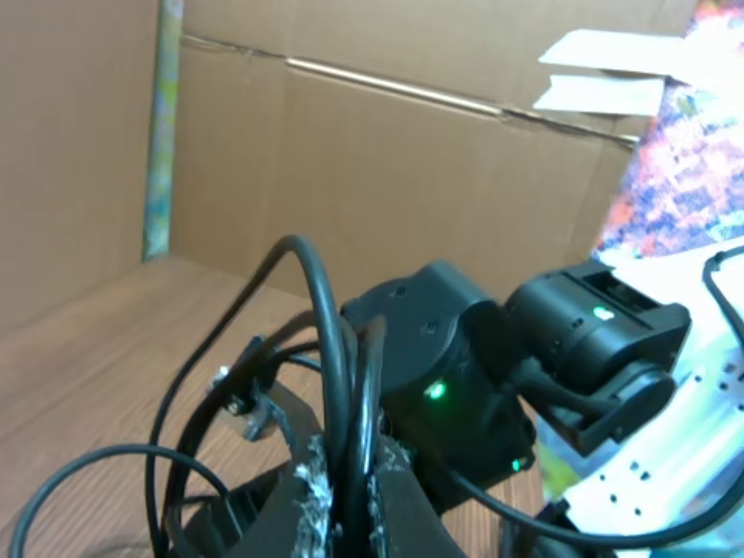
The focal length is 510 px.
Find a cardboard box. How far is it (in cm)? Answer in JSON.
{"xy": [360, 144], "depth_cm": 89.4}
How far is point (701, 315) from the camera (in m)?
0.278
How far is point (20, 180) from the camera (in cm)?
69.2
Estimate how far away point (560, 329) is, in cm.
25.1
